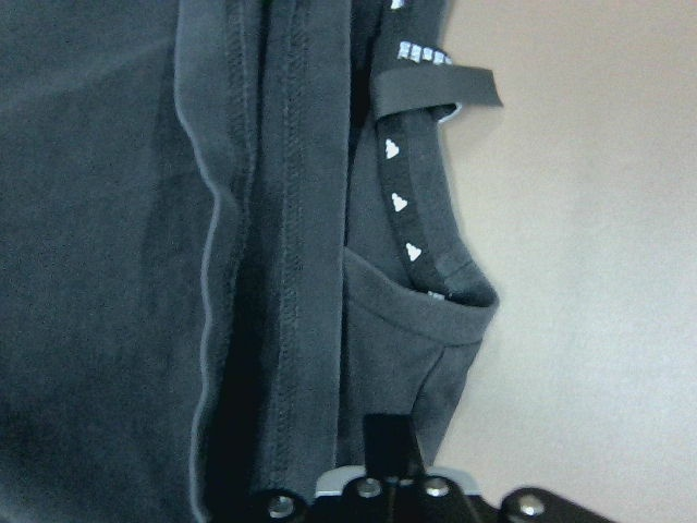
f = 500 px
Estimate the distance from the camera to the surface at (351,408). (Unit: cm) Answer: 17.7
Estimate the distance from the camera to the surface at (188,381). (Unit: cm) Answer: 17.0
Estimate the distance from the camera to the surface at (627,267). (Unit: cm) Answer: 19.2
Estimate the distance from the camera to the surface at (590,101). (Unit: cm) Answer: 19.8
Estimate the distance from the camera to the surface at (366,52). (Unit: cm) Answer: 18.6
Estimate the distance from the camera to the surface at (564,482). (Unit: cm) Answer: 18.5
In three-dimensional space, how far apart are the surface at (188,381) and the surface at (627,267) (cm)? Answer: 16.6
